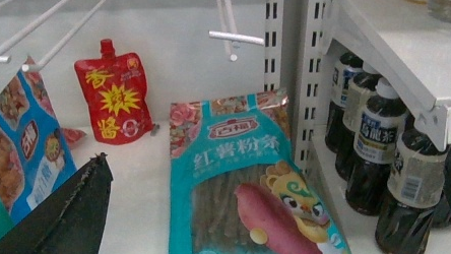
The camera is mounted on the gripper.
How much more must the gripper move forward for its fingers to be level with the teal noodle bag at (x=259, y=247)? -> That'd be 21.3 centimetres.
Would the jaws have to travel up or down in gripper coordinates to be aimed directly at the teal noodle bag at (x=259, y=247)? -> The gripper should go down.
